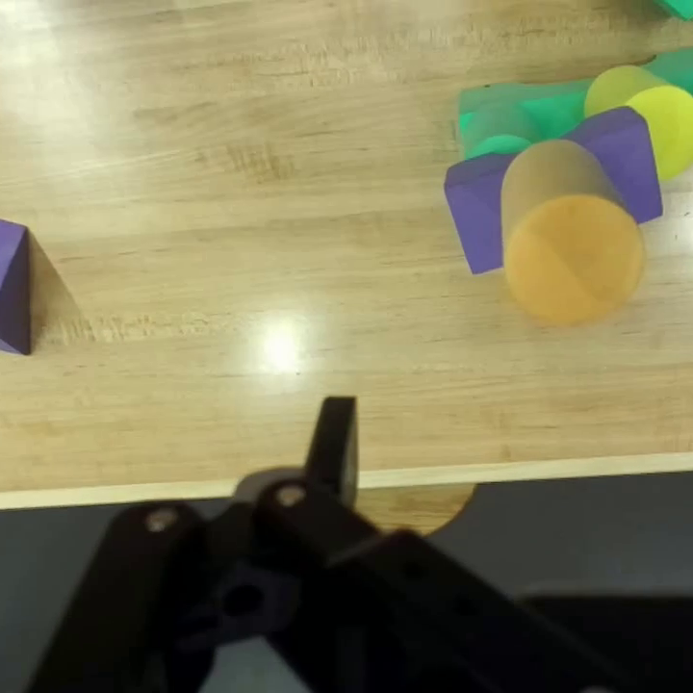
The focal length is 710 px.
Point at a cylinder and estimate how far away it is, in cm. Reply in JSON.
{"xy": [573, 242], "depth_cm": 18.5}
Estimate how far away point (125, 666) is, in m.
0.08
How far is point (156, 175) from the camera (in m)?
0.45
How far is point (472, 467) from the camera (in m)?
0.55
